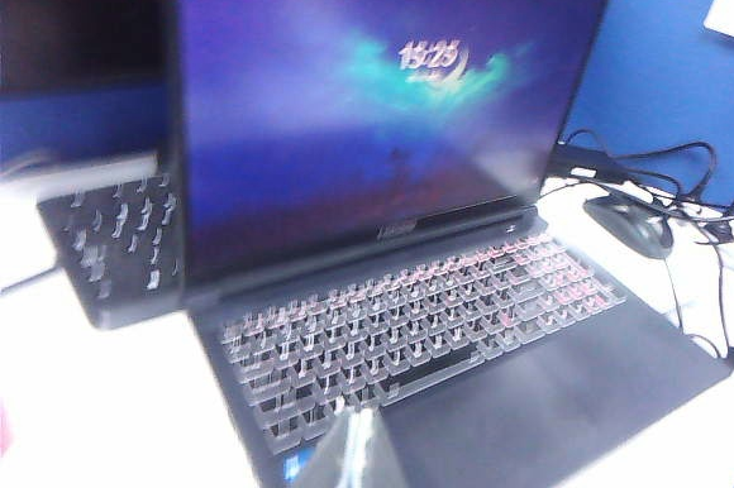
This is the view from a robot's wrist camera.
How far must the end effector move forward until its tips are level with the separate black keyboard near column 115, row 248, in meters? Round it. Format: JSON
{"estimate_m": 0.30}
What lateral correction lines the TCP up with the separate black keyboard near column 115, row 248, in meters? Round it. Format: JSON Use signs: + is left.
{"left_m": 0.22}
